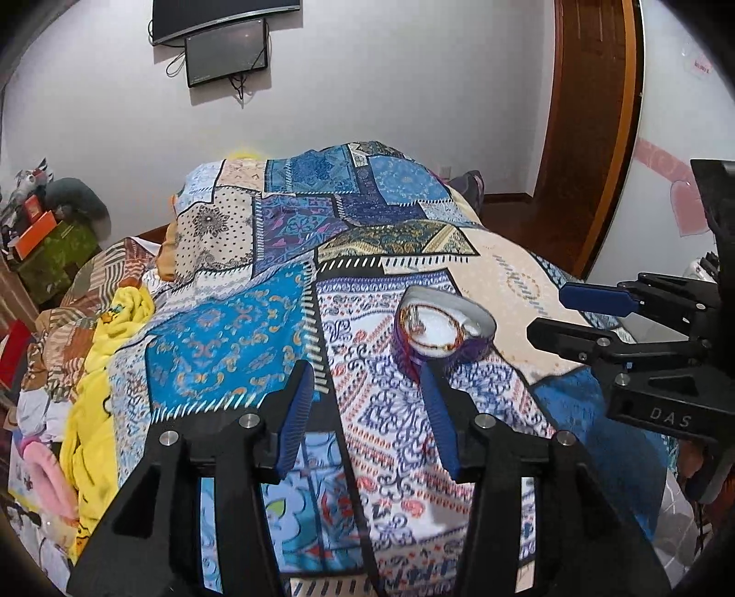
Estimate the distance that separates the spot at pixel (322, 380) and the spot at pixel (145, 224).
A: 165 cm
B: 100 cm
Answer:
A
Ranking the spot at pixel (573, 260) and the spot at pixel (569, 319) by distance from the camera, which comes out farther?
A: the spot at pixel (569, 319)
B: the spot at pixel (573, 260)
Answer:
B
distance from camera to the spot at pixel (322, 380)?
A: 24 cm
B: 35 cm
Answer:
A
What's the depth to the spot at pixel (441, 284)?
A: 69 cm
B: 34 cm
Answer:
B
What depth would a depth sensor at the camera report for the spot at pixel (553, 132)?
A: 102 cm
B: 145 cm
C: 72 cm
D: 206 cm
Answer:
B
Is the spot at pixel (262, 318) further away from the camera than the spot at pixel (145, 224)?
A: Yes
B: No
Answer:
B
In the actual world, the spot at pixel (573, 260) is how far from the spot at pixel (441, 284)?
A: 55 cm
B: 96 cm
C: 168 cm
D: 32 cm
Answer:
C
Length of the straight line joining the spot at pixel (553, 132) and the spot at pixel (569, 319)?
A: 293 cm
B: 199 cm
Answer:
B
